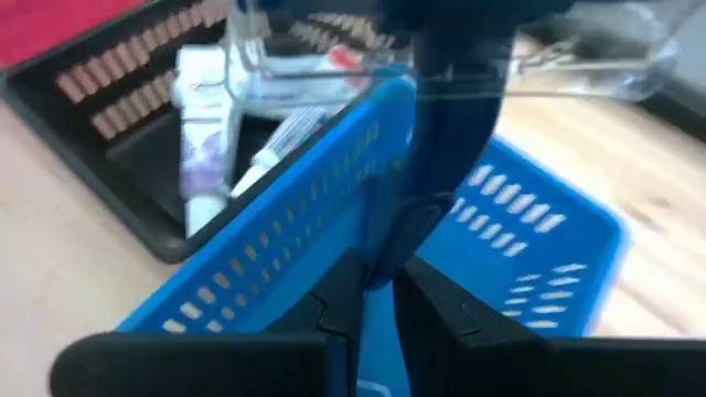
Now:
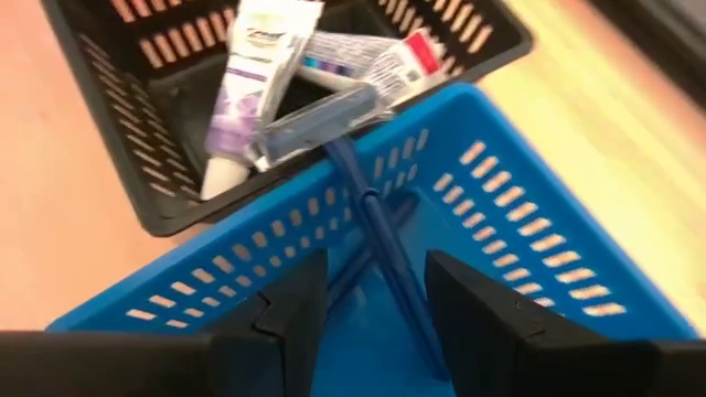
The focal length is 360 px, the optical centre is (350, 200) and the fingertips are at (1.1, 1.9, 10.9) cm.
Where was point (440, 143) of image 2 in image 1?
[387, 133]
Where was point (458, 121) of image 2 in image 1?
[396, 111]
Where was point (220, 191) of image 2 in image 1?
[204, 223]
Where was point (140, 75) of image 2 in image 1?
[100, 148]
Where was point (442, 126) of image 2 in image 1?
[385, 118]
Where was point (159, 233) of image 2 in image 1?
[170, 260]
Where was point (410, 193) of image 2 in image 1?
[375, 177]
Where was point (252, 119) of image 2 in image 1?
[217, 157]
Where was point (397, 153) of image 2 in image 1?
[353, 151]
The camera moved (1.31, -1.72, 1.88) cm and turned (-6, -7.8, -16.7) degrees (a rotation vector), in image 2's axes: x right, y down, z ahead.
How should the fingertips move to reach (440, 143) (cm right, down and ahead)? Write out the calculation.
Same point in image 1: (387, 133)
Lens distortion: small
Without the rotation = (387, 133) rotated by (6, 7.8, 16.7) degrees = (463, 113)
Disparity in y = 113 - 143 = -30 px
Pixels from centre = 113 - 200 = -87 px
Depth = (focal length × move down - pixels from centre × move ahead) / disparity = (360 × (-1.72) - (-87) × 1.88) / (-30) = (-619.2 - (-163.56)) / (-30) = -455.64 / (-30) = 15.2 cm
Right of the camera = (x - centre x) × depth / focal length = (440 - 350) × 15.2 / 360 = 3.8 cm
Down from the camera = (y - centre y) × depth / focal length = (143 - 200) × 15.2 / 360 = -2.4 cm
From the fingertips = (right, down, depth) - fingertips = (3.8, -2.4, 15.2) - (1.1, 1.9, 10.9) = (2.7, -4.3, 4.3) cm
Would the fingertips close on that exact spot? no
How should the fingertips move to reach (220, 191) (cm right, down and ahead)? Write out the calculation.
Same point in image 1: (204, 223)
Lens distortion: small
Without the rotation = (204, 223) rotated by (6, 7.8, 16.7) degrees = (262, 151)
Disparity in x = 262 - 220 = 42 px
Pixels from centre = 262 - 350 = -88 px
Depth = (focal length × move right - pixels from centre × move ahead) / disparity = (360 × 1.31 - (-88) × 1.88) / 42 = (471.6 - (-165.44)) / 42 = 637.04 / 42 = 15.2 cm
Right of the camera = (x - centre x) × depth / focal length = (220 - 350) × 15.2 / 360 = -5.5 cm
Down from the camera = (y - centre y) × depth / focal length = (191 - 200) × 15.2 / 360 = -0.4 cm
From the fingertips = (right, down, depth) - fingertips = (-5.5, -0.4, 15.2) - (1.1, 1.9, 10.9) = (-6.6, -2.3, 4.3) cm
Would the fingertips close on that exact spot? no
